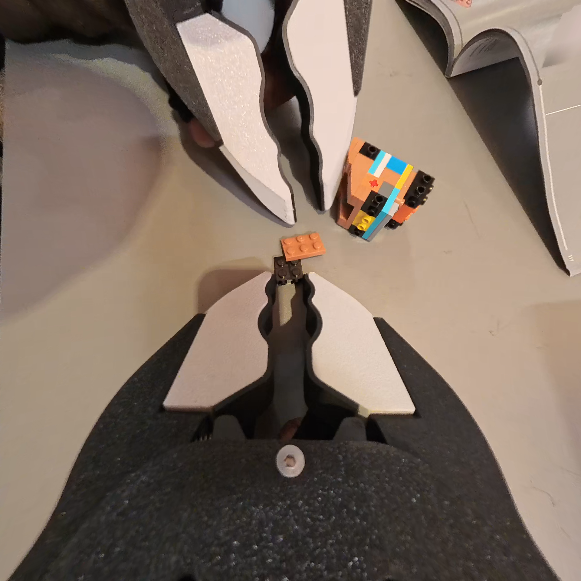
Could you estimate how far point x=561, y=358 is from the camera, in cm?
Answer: 14.4cm
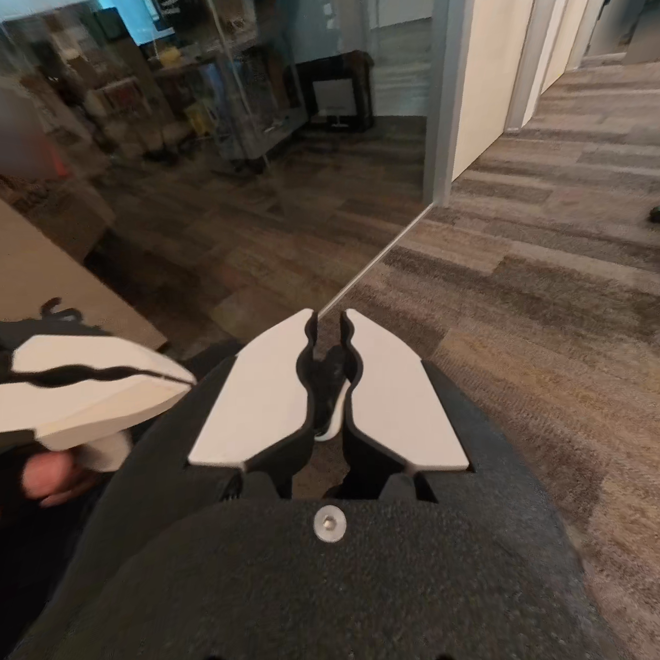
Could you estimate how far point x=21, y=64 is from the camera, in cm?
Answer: 239.5cm
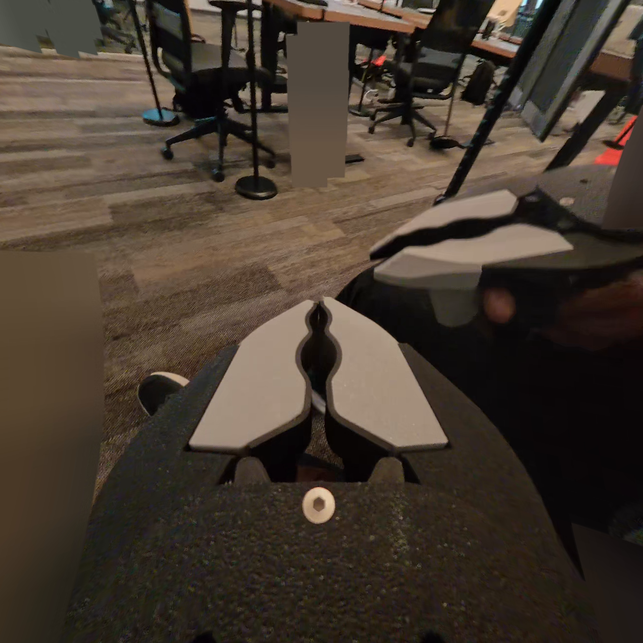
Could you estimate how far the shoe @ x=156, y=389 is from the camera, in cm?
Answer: 56.8cm
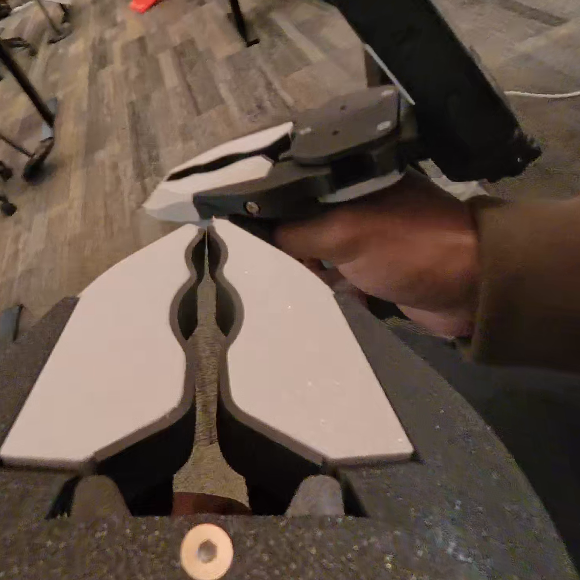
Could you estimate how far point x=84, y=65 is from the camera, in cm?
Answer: 280.8cm
